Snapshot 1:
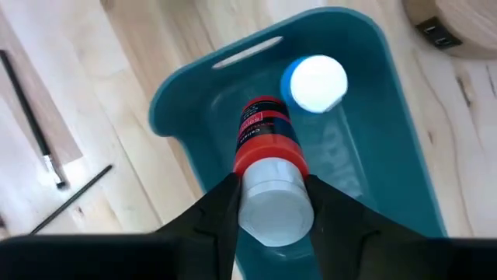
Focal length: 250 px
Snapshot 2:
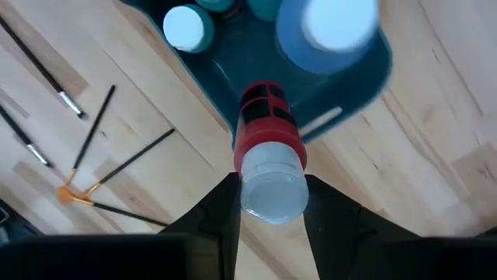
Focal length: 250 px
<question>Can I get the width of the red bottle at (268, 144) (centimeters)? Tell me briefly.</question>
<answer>Measured across, the red bottle at (268, 144) comes to 3.2 cm.</answer>
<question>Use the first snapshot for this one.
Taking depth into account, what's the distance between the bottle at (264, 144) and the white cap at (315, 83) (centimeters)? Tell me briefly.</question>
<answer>The Euclidean distance from the bottle at (264, 144) to the white cap at (315, 83) measures 3.8 cm.</answer>
